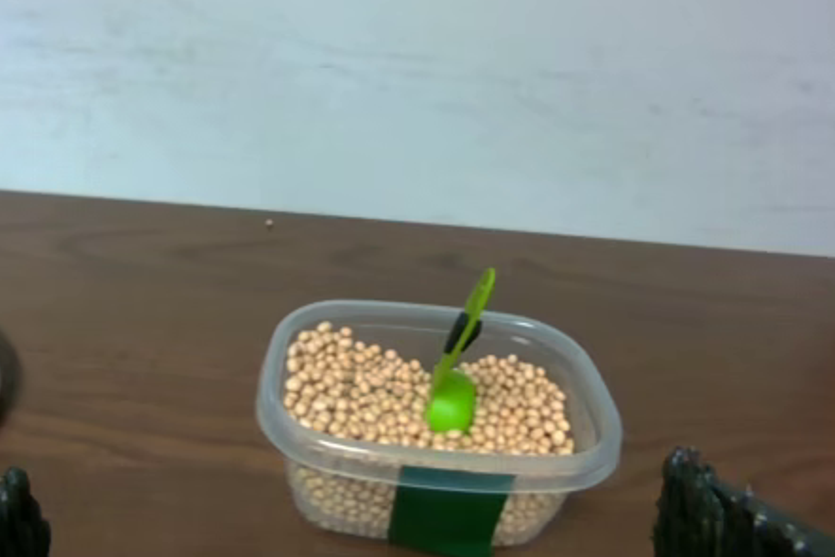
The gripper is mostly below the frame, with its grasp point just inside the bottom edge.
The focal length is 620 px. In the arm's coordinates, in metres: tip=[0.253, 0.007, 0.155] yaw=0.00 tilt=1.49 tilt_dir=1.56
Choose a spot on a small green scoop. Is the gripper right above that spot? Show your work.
Small green scoop: at (454, 393)
Where the gripper would land: below the image
Error right in the image ~ 0.061 m
Error up in the image ~ 0.175 m
Image right, in the arm's axes = (cos(yaw), sin(yaw)) = (cos(0.00), sin(0.00)) = (1.000, 0.000)
Image up, in the arm's axes = (-sin(yaw), cos(yaw)) = (0.000, 1.000)
Move = error right * image right + error up * image up = 0.061 * (1.000, 0.000) + 0.175 * (0.000, 1.000) = (0.061, 0.175) m
New position = tip + move = (0.253, 0.007) + (0.061, 0.175) = (0.314, 0.182) m
Distance to move = sqrt(0.061**2 + 0.175**2) = 0.185 m
Lined up (within 0.02 m)? 0.185 >= 0.02, so no
